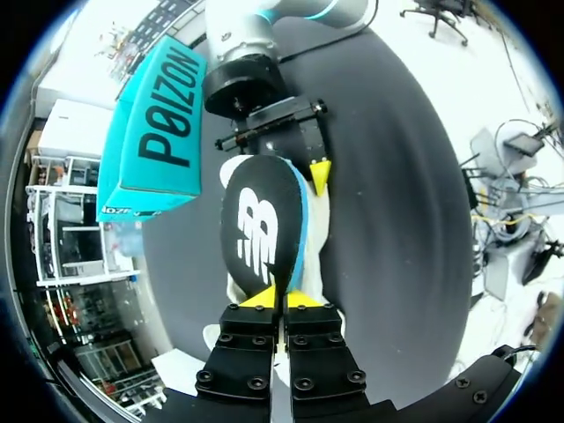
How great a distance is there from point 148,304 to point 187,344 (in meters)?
2.529

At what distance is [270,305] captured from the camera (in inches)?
3.55

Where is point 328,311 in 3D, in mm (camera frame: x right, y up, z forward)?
(22, -47, 81)

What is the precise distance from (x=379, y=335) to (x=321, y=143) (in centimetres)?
24.8

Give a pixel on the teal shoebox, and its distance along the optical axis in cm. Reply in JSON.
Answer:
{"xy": [159, 131], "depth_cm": 23.4}

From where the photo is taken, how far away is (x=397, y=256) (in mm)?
183

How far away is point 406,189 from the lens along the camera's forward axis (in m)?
0.179

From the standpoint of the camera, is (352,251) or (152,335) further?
(152,335)

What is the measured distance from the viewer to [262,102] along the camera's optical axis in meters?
0.176

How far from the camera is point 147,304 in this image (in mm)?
1985

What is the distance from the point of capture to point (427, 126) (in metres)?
0.162

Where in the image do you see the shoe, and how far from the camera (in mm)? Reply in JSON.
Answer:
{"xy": [319, 234], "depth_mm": 201}

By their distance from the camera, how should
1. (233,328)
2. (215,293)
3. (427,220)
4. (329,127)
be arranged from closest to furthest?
1. (233,328)
2. (427,220)
3. (329,127)
4. (215,293)

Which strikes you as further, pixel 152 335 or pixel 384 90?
pixel 152 335

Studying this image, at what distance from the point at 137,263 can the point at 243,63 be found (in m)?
2.963

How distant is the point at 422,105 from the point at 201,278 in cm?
45.8

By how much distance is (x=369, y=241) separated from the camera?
198 mm

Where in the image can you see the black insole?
[259,229]

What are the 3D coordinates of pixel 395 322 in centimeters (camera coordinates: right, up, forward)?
(14.3, -13.6, 17.7)

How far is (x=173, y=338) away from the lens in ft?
1.272
